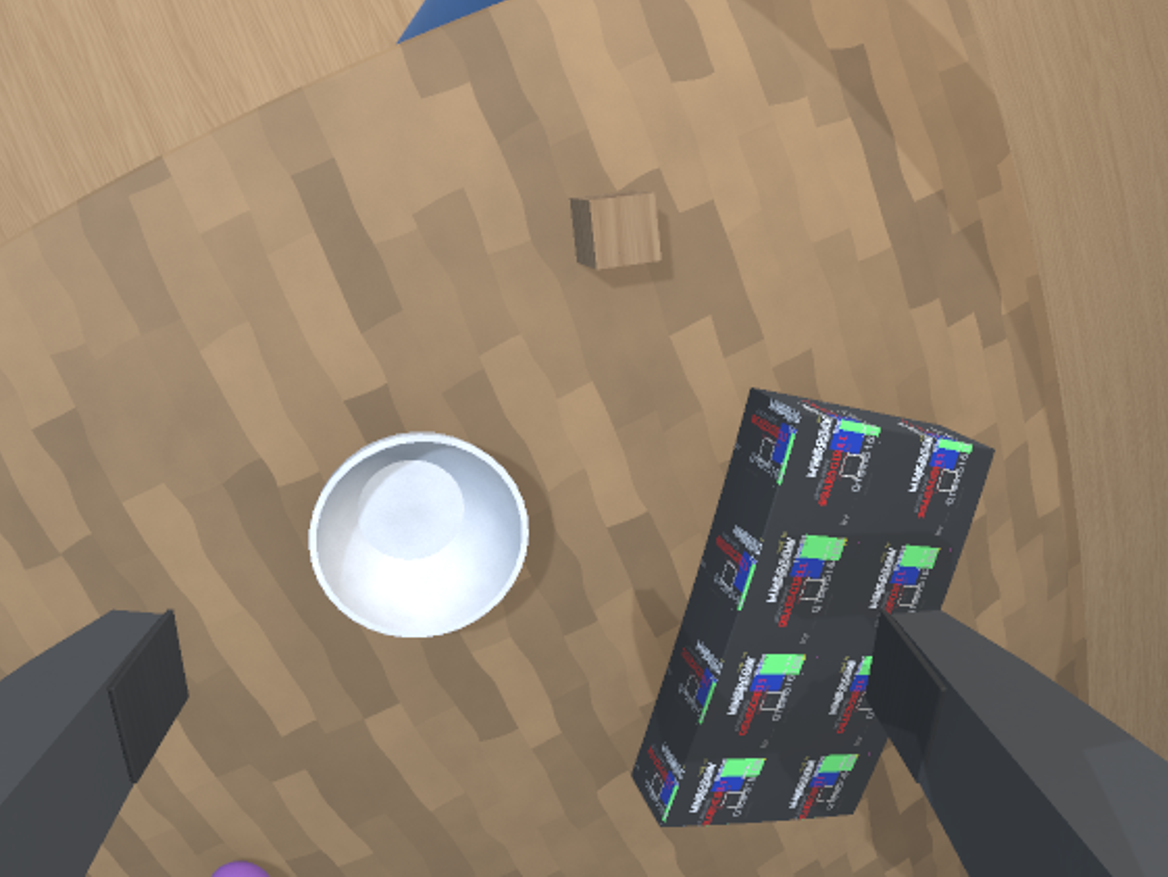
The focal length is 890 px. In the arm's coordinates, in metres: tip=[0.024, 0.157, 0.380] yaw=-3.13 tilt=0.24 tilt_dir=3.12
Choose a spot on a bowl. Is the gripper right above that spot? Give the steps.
Bowl: at (419, 534)
Spot straight below the gripper: (367, 303)
Error right in the image ≈ 0.019 m
Error up in the image ≈ -0.111 m
Image right, in the arm's axes = (cos(yaw), sin(yaw)) = (cos(-3.13), sin(-3.13)) = (-1.000, -0.012)
Image up, in the arm's axes = (-sin(yaw), cos(yaw)) = (0.012, -1.000)
Move = error right × image right + error up × image up = 0.019 × (-1.000, -0.012) + (-0.111) × (0.012, -1.000) = (-0.020, 0.111) m
Goal = tip + move = (0.024, 0.157) + (-0.020, 0.111) = (0.004, 0.268) m
Length of the move = √((-0.020)² + 0.111²) = 0.113 m
Lined up (within 0.02 m)? 0.113 ≥ 0.02, so no
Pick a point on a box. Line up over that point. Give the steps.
Box: at (802, 609)
Spot straight below the gripper: (367, 303)
Error right in the image ≈ 0.204 m
Error up in the image ≈ -0.154 m
Image right, in the arm's axes = (cos(yaw), sin(yaw)) = (cos(-3.13), sin(-3.13)) = (-1.000, -0.012)
Image up, in the arm's axes = (-sin(yaw), cos(yaw)) = (0.012, -1.000)
Move = error right × image right + error up × image up = 0.204 × (-1.000, -0.012) + (-0.154) × (0.012, -1.000) = (-0.206, 0.152) m
Goal = tip + move = (0.024, 0.157) + (-0.206, 0.152) = (-0.182, 0.309) m
Length of the move = √((-0.206)² + 0.152²) = 0.256 m
Already lined up (within 0.02 m)? 0.256 ≥ 0.02, so no
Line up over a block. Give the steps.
Block: at (615, 230)
Spot straight below the gripper: (367, 303)
Error right in the image ≈ 0.105 m
Error up in the image ≈ 0.032 m
Image right, in the arm's axes = (cos(yaw), sin(yaw)) = (cos(-3.13), sin(-3.13)) = (-1.000, -0.012)
Image up, in the arm's axes = (-sin(yaw), cos(yaw)) = (0.012, -1.000)
Move = error right × image right + error up × image up = 0.105 × (-1.000, -0.012) + 0.032 × (0.012, -1.000) = (-0.105, -0.033) m
Goal = tip + move = (0.024, 0.157) + (-0.105, -0.033) = (-0.081, 0.124) m
Length of the move = √((-0.105)² + (-0.033)²) = 0.110 m
Already lined up (within 0.02 m)? 0.110 ≥ 0.02, so no
